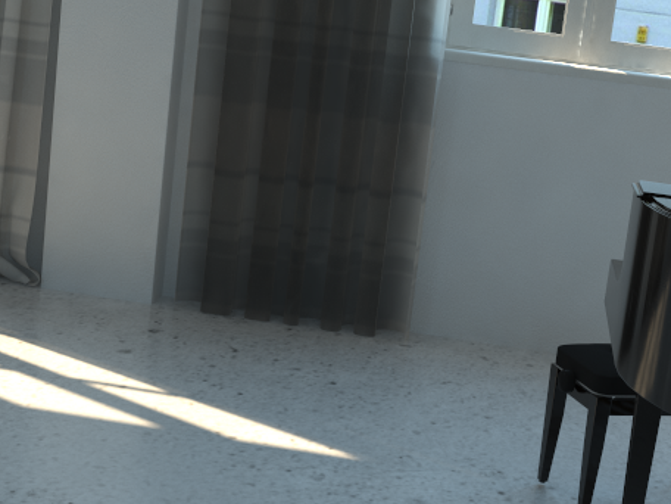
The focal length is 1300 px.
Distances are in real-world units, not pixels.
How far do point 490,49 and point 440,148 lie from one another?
357mm

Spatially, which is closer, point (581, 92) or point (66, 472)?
point (66, 472)

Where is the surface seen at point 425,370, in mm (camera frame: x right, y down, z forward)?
(269, 349, 3862)

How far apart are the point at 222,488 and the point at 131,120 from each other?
1645 millimetres

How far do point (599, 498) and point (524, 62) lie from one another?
5.04 ft

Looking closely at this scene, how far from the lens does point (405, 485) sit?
2972mm

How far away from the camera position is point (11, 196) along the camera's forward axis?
4.31 m

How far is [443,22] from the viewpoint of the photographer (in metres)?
4.01

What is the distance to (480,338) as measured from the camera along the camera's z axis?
13.9 ft

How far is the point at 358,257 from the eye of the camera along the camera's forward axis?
4.22 metres

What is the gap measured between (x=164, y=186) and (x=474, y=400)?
1.26 meters

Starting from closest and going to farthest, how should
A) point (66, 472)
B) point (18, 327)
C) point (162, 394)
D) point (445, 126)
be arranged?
point (66, 472) < point (162, 394) < point (18, 327) < point (445, 126)

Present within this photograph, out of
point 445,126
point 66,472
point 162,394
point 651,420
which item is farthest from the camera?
point 445,126

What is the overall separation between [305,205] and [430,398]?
82 centimetres

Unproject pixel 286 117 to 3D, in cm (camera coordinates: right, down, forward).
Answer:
(-15, -42, 405)

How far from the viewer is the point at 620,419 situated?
11.8 ft

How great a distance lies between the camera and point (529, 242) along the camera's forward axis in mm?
4138

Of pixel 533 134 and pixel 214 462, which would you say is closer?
pixel 214 462

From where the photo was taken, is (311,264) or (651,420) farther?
(311,264)

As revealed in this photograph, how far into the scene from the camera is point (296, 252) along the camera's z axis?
13.5ft

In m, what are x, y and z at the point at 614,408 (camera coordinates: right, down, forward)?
(0.60, 0.34, 2.81)

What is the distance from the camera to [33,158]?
4.23 metres

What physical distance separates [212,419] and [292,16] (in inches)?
53.3
